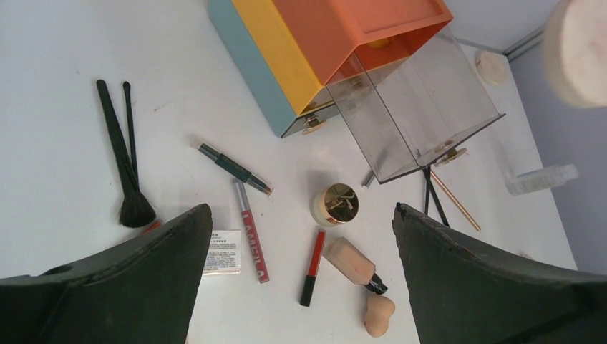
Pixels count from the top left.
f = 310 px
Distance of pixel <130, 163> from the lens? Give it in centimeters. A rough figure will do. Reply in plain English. Looks like 36 cm.
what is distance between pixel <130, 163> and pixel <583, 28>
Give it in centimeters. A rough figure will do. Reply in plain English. It comes to 44 cm.
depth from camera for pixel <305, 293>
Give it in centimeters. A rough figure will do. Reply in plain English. Roughly 40 cm.
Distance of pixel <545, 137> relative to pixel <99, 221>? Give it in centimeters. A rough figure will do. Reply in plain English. Straight line: 95 cm.
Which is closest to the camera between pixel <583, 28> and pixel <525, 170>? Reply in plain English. Looks like pixel <583, 28>.
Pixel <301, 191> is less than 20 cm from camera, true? no
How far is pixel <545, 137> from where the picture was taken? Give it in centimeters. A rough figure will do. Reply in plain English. Looks like 77 cm.
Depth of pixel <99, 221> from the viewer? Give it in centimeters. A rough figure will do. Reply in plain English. 34 cm.
